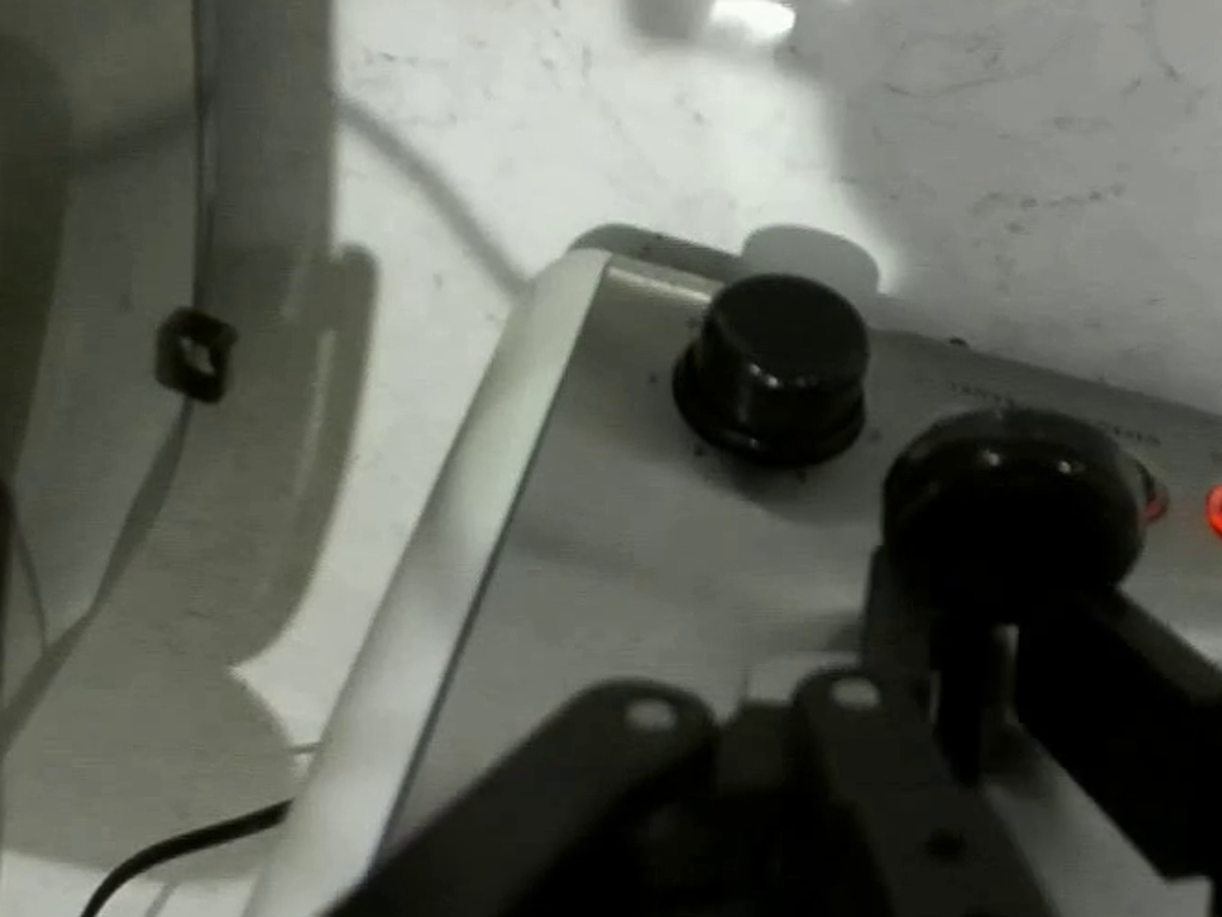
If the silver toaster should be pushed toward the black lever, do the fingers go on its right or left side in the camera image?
Left
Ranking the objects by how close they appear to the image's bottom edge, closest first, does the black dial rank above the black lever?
No
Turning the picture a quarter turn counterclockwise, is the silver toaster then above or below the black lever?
Below
